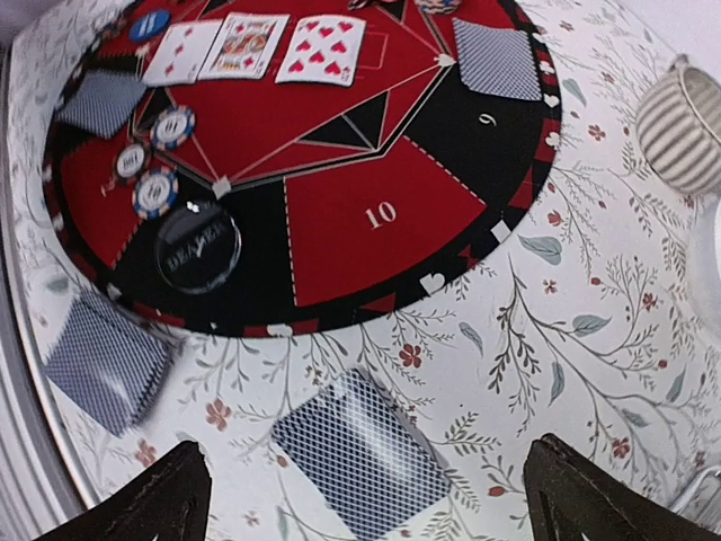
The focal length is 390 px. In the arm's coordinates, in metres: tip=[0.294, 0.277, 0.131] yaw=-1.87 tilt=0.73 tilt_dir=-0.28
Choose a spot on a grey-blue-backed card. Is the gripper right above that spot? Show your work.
Grey-blue-backed card: at (346, 440)
Spot straight below the gripper: (369, 420)
Gap right in the image ≈ -0.013 m
Gap up in the image ≈ -0.012 m
Image right, in the arm's axes = (cos(yaw), sin(yaw)) = (cos(-1.87), sin(-1.87)) = (-0.295, -0.956)
Image up, in the arm's axes = (-sin(yaw), cos(yaw)) = (0.956, -0.295)
Move = gap right * image right + gap up * image up = -0.013 * (-0.295, -0.956) + (-0.012) * (0.956, -0.295) = (-0.008, 0.016) m
New position = tip + move = (0.294, 0.277) + (-0.008, 0.016) = (0.286, 0.293) m
Distance to move = sqrt((-0.008)^2 + 0.016^2) = 0.018 m
Lined up (within 0.02 m)? 0.018 < 0.02, so yes
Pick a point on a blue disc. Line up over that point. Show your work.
Blue disc: at (156, 21)
Spot straight below the gripper: (369, 420)
Gap right in the image ≈ -0.212 m
Gap up in the image ≈ 0.359 m
Image right, in the arm's axes = (cos(yaw), sin(yaw)) = (cos(-1.87), sin(-1.87)) = (-0.295, -0.956)
Image up, in the arm's axes = (-sin(yaw), cos(yaw)) = (0.956, -0.295)
Move = gap right * image right + gap up * image up = -0.212 * (-0.295, -0.956) + 0.359 * (0.956, -0.295) = (0.406, 0.097) m
New position = tip + move = (0.294, 0.277) + (0.406, 0.097) = (0.700, 0.374) m
Distance to move = sqrt(0.406^2 + 0.097^2) = 0.417 m
Lined up before the move (within 0.02 m)? 0.417 >= 0.02, so no
